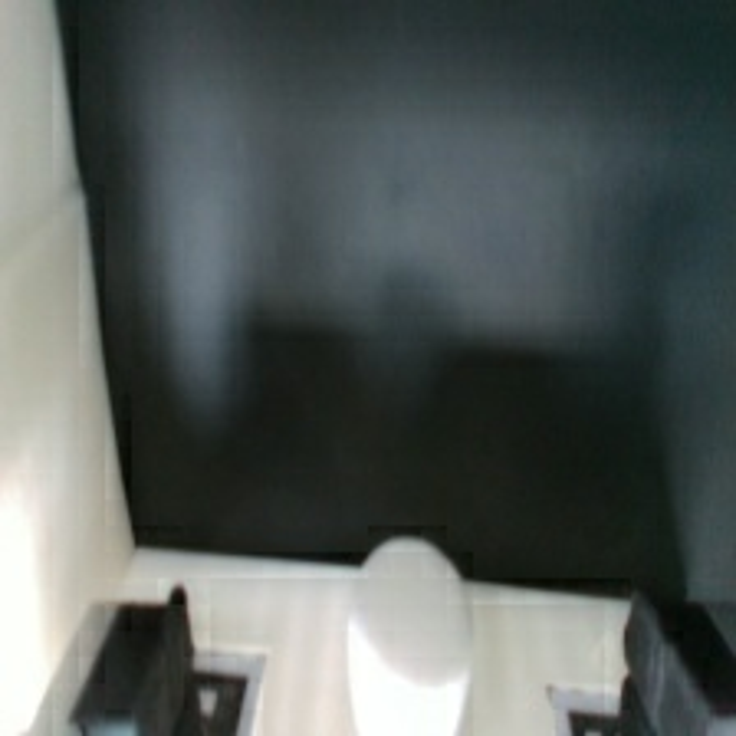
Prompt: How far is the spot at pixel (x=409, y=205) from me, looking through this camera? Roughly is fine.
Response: ~3 inches

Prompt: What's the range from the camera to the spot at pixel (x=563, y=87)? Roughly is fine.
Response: ~3 inches

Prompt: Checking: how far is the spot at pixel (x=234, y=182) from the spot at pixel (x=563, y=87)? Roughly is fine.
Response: ~2 inches

